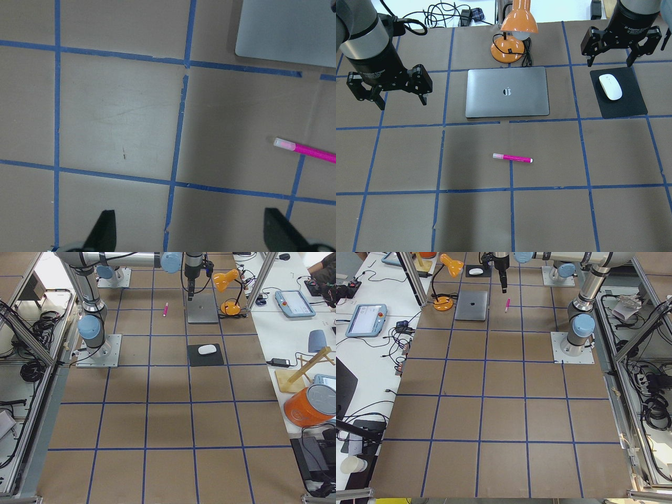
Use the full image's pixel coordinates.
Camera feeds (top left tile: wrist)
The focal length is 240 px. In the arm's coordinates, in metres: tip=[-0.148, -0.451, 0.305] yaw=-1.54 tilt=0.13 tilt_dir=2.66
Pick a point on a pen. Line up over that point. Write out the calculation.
Pen: at (304, 149)
Where the gripper would land: (186, 121)
Gap right in the picture ≈ 0.218 m
Gap up in the picture ≈ -0.052 m
Picture right, in the arm's axes = (cos(yaw), sin(yaw)) = (cos(-1.54), sin(-1.54)) = (0.031, -1.000)
Picture up, in the arm's axes = (-sin(yaw), cos(yaw)) = (1.000, 0.031)
Move = gap right · picture right + gap up · picture up = 0.218 · (0.031, -1.000) + (-0.052) · (1.000, 0.031) = (-0.045, -0.220) m
New position = tip + move = (-0.148, -0.451) + (-0.045, -0.220) = (-0.193, -0.671) m
Length of the move = √((-0.045)² + (-0.220)²) = 0.225 m
Lined up to begin with (within 0.02 m)? 0.225 ≥ 0.02, so no
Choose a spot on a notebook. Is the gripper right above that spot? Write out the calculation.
Notebook: at (288, 25)
Where the gripper would land: (186, 121)
Gap right in the picture ≈ 0.171 m
Gap up in the picture ≈ 0.165 m
Picture right, in the arm's axes = (cos(yaw), sin(yaw)) = (cos(-1.54), sin(-1.54)) = (0.031, -1.000)
Picture up, in the arm's axes = (-sin(yaw), cos(yaw)) = (1.000, 0.031)
Move = gap right · picture right + gap up · picture up = 0.171 · (0.031, -1.000) + 0.165 · (1.000, 0.031) = (0.170, -0.166) m
New position = tip + move = (-0.148, -0.451) + (0.170, -0.166) = (0.022, -0.617) m
Length of the move = √(0.170² + (-0.166)²) = 0.238 m
Lined up (within 0.02 m)? 0.238 ≥ 0.02, so no
